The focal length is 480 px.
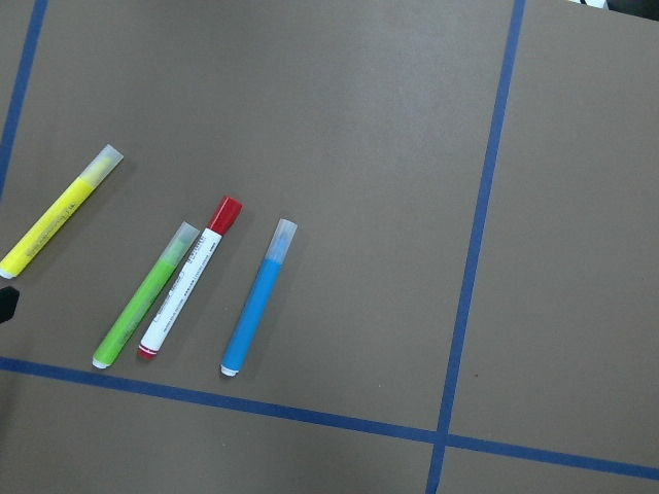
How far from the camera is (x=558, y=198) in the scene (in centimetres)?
41.8

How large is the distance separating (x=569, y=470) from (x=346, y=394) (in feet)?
0.667

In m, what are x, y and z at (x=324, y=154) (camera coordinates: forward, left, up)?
(0.406, 0.004, 0.077)

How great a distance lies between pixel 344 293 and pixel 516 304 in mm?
149

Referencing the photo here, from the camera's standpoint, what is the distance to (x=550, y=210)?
1.367 feet

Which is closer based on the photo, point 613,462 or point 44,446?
point 44,446

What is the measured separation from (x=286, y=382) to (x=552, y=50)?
37.4cm

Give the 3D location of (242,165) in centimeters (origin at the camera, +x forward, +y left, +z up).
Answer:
(40.1, 7.4, 6.8)

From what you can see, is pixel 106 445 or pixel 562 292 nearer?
pixel 106 445

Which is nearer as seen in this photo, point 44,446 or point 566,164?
point 44,446

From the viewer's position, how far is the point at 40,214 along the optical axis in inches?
15.30

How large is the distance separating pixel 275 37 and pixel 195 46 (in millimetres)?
69

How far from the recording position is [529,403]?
0.405 metres

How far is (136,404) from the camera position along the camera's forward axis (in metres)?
0.384

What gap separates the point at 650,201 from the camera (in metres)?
0.423

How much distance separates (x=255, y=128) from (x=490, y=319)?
0.259 m

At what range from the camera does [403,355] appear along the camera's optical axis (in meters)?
0.401

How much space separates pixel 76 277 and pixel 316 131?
0.232 meters

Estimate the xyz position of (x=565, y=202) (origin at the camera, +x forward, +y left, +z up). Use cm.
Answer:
(41.8, -20.8, 3.8)

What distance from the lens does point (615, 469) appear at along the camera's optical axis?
407 millimetres

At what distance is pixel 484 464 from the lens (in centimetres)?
40.0
